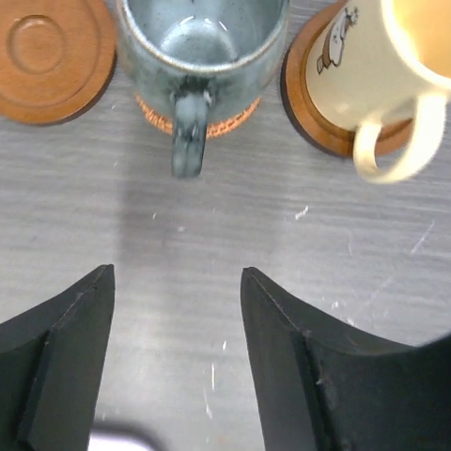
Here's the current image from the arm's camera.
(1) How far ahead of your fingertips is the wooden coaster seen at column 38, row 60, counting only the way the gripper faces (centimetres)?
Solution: around 17.1 centimetres
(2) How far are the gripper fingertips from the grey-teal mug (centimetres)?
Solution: around 18.1 centimetres
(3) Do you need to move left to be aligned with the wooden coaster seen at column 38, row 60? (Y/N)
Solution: Y
